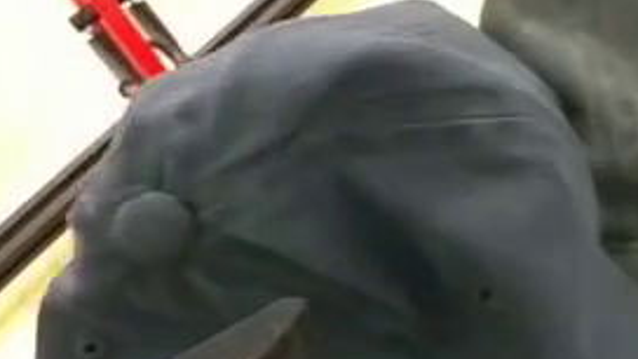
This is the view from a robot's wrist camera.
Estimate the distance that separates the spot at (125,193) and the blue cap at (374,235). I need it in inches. 1.8
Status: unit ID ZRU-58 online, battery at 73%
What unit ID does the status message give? ZRU-58
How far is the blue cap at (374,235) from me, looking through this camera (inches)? 6.0
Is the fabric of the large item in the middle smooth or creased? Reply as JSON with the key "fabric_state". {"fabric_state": "creased"}
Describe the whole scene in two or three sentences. A dark blue-grey fabric cap fills most of the view, with a pointed gripper tip reaching in from the bottom edge. Behind it are a pale, bright surface, a dark diagonal bar and a bright red piece with dark parts at the upper left. Another greyish-green, soft-looking item is partly visible at the right.
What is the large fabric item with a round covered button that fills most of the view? A dark blue-grey cap
